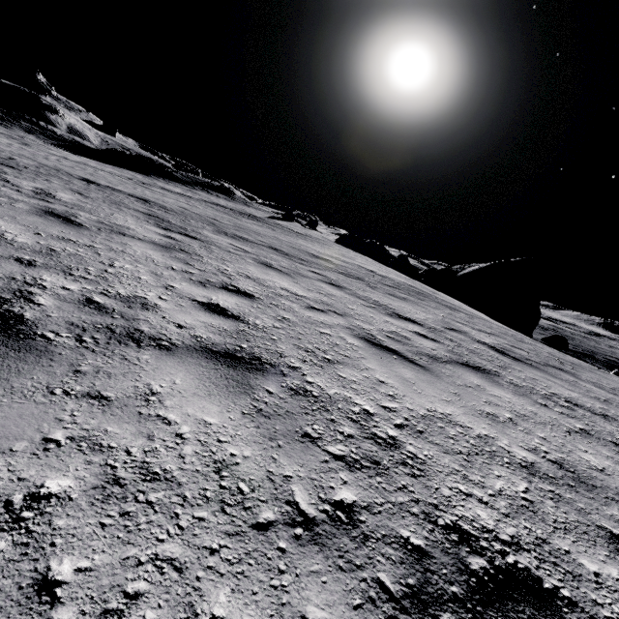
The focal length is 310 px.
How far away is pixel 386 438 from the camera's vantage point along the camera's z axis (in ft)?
7.63

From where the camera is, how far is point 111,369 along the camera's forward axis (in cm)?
201

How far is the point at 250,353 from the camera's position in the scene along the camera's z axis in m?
2.90

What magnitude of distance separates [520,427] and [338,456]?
259 cm

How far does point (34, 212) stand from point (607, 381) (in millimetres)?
13125

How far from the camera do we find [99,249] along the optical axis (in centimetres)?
435

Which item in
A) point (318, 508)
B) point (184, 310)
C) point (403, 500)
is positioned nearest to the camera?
point (318, 508)

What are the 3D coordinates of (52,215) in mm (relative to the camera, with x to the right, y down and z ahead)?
(-4356, -1600, 5250)

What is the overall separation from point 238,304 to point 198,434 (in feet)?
8.32

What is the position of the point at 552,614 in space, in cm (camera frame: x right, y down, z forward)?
(113, 141, 143)

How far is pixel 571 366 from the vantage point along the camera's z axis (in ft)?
28.1

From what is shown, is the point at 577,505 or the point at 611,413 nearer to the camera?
the point at 577,505

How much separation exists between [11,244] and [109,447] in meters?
3.36

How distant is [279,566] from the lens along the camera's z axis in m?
1.23

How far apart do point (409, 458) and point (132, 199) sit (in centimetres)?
1246

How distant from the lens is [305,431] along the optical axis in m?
2.08

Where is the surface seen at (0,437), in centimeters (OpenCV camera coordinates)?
(-134, 56, 134)

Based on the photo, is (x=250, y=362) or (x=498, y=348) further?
(x=498, y=348)

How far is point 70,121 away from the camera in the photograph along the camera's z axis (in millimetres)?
49438

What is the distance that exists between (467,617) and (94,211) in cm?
842

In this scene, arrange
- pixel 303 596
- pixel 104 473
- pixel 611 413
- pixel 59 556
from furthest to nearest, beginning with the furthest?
pixel 611 413
pixel 104 473
pixel 303 596
pixel 59 556

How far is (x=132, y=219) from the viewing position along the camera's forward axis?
7.45m

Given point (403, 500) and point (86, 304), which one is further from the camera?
point (86, 304)
